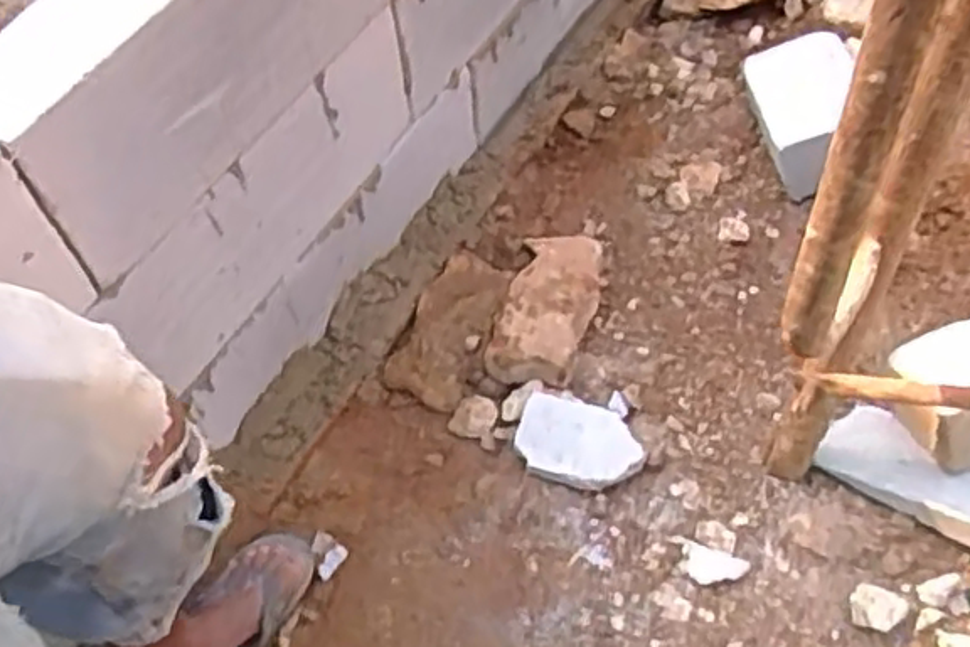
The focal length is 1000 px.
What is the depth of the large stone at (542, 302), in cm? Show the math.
Edges: (576, 235), (520, 384)
Physical size ~ 20.7 cm
Apparent size = sqrt((576 - 520)**2 + (384 - 235)**2) = 159 px
Distance = focal length * physical size / apparent size = 1000 * 20.7 / 159 = 130.2 cm
